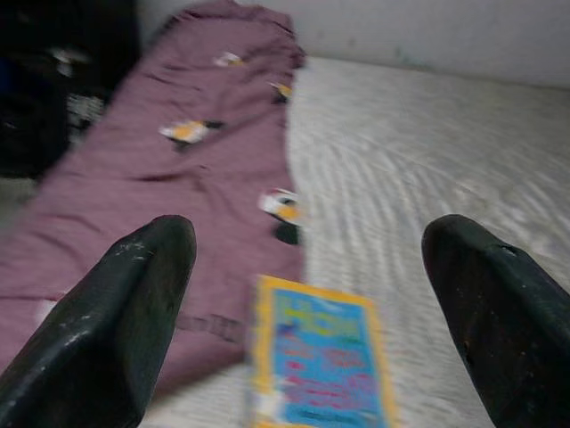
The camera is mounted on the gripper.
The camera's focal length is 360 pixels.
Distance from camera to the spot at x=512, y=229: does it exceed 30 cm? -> Yes
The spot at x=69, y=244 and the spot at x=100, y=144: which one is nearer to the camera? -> spot at x=69, y=244
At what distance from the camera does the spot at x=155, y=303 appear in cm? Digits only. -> 7.5
